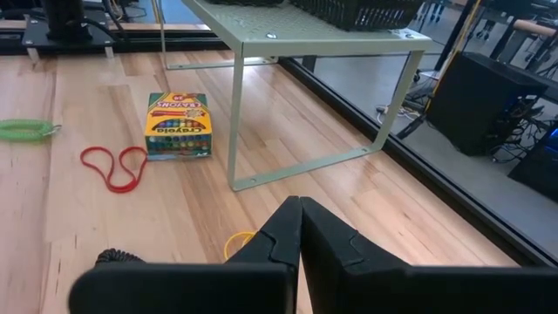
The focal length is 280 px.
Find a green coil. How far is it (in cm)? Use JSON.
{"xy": [20, 130], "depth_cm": 31.5}
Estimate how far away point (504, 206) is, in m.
1.651
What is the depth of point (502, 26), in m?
2.788
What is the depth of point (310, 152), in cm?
37.4
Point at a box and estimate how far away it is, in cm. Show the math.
Position in the image: (179, 138)
Edges: (146, 127), (210, 123)
Size in pixels = √((210 − 146)² + (127 − 123)²) = 64 px
Real size ≈ 7.1 cm
Depth = focal length × real size ÷ size in pixels = 280 × 7.1 ÷ 64 = 31.1 cm
